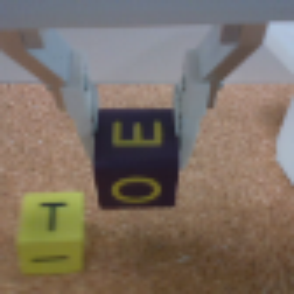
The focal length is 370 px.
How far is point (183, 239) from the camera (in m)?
0.255
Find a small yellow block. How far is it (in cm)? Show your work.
Location: (50, 232)
Opposite edges: (50, 194), (50, 271)
Size in pixels = 271 − 194 = 77 px
True size ≈ 4.4 cm
Depth = focal length × true size / size in pixels = 370 × 4.4 / 77 = 21.1 cm
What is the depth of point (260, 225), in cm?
27.3
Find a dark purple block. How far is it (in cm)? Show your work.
Location: (127, 176)
Opposite edges: (136, 110), (136, 204)
Size in pixels = 204 − 110 = 94 px
True size ≈ 5.0 cm
Depth = focal length × true size / size in pixels = 370 × 5.0 / 94 = 19.7 cm
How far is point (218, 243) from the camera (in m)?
0.257
